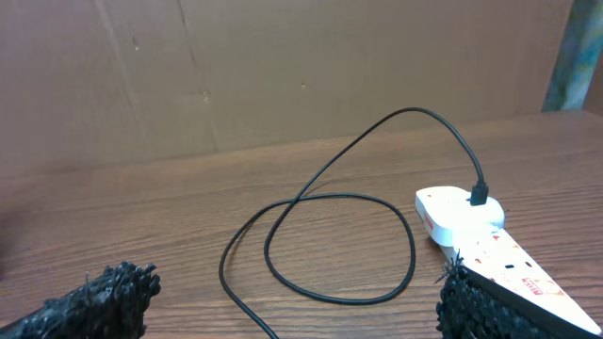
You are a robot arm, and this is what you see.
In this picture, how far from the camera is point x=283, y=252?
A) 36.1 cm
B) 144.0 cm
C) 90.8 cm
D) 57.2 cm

A

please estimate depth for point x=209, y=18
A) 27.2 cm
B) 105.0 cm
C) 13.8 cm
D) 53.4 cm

D

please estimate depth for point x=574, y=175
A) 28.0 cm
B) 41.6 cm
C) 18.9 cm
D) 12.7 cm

B

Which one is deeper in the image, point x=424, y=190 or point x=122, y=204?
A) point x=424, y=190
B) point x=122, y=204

B

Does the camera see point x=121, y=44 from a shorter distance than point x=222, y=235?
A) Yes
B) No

B

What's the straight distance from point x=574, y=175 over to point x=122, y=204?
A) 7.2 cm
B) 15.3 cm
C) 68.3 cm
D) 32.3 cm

C

